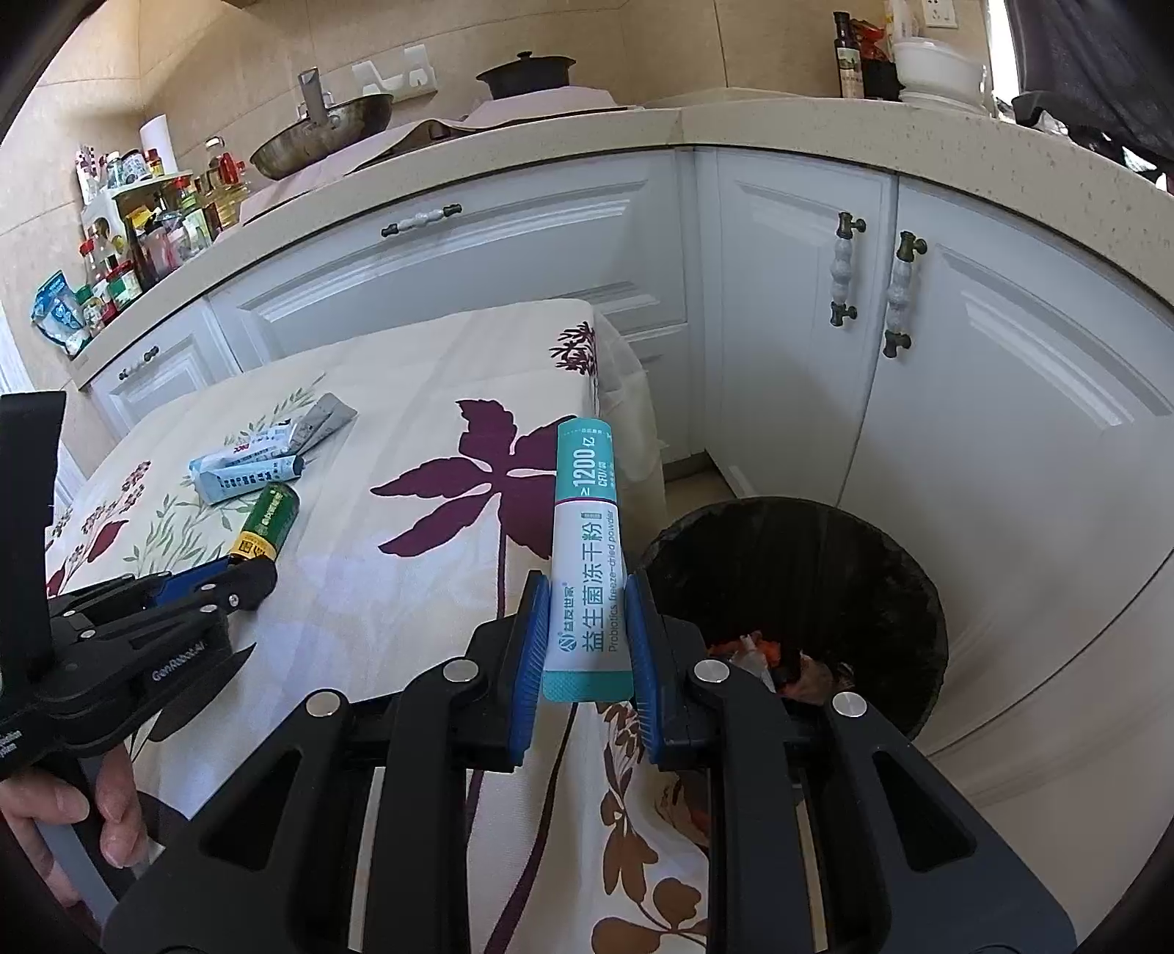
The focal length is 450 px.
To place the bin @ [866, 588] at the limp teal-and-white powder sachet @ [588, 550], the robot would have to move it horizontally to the left in the image.
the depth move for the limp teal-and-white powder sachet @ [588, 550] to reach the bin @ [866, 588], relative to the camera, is farther
